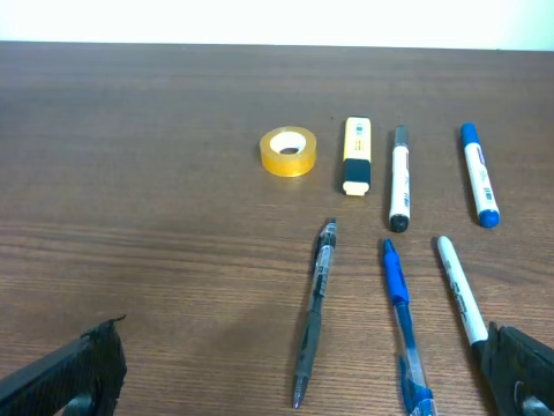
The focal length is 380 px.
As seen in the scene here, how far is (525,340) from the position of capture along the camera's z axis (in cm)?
7.6

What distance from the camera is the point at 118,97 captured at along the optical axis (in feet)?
1.552

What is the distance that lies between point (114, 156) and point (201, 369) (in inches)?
9.66

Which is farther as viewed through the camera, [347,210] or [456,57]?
[456,57]

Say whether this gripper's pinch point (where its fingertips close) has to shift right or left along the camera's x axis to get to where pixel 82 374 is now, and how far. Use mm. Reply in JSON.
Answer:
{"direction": "left", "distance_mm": 48}

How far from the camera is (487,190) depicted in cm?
30.0

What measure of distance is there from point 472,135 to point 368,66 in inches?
8.19

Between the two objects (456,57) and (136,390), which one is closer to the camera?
(136,390)

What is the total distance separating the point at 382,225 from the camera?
0.298 m

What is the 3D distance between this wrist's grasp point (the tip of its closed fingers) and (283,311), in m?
0.159

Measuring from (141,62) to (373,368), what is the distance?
1.664ft

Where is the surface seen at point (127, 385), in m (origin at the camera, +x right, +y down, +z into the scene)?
(-0.086, 0.102, 0.223)

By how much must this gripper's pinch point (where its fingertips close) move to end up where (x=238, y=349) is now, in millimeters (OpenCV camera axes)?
(-31, 53, 139)

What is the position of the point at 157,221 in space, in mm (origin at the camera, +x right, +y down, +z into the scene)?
(-98, 11, 318)

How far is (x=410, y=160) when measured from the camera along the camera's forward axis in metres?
0.357

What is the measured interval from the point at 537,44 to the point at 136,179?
58.9 cm

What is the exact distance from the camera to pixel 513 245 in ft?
0.903

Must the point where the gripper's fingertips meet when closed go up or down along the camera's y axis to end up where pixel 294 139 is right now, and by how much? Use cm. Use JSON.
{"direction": "up", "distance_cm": 10.1}

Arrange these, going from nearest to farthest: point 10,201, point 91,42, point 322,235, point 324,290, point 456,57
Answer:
point 324,290
point 322,235
point 10,201
point 456,57
point 91,42

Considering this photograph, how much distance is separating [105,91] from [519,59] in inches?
22.43

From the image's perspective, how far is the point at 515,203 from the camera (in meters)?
0.306

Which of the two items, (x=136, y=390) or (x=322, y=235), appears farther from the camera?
(x=322, y=235)

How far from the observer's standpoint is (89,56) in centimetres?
57.0

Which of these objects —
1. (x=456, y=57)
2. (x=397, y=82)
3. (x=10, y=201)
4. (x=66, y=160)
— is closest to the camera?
(x=10, y=201)

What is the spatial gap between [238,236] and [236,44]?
0.394 m

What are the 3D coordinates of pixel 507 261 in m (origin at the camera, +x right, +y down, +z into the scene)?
(0.172, 0.040, 0.265)

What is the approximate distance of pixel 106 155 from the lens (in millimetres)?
388
